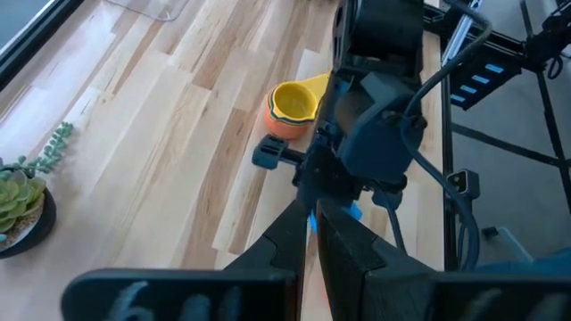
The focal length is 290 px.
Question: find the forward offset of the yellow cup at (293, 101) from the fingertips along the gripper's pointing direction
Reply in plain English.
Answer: Close to 15.2 in.

